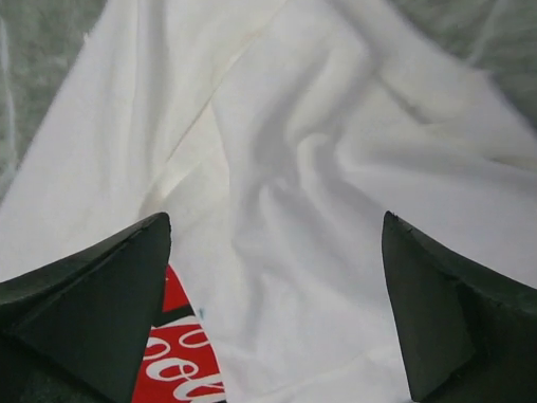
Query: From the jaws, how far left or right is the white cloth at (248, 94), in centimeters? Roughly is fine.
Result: Should be 2 cm to the left.
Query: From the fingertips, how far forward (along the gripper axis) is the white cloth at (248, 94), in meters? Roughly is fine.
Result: The white cloth at (248, 94) is 0.11 m ahead.
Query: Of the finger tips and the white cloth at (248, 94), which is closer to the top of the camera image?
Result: The white cloth at (248, 94) is nearer the top of the camera image than the finger tips.
